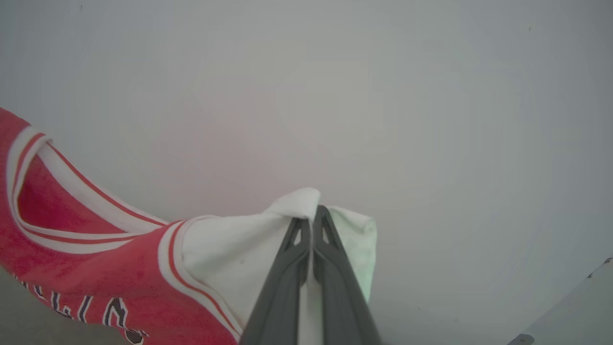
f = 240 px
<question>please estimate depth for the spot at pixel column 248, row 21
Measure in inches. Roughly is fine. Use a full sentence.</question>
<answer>Relative to the camera, the spot at pixel column 248, row 21 sits at a depth of 10 inches.</answer>
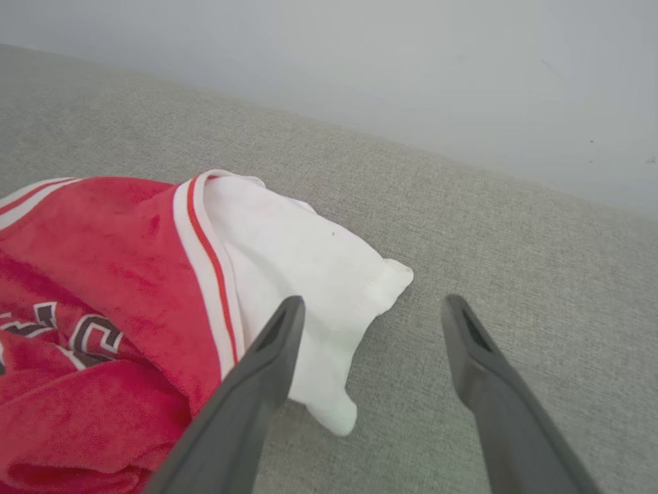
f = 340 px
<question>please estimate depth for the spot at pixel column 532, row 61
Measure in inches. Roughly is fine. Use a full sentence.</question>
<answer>Relative to the camera, the spot at pixel column 532, row 61 sits at a depth of 12 inches.</answer>
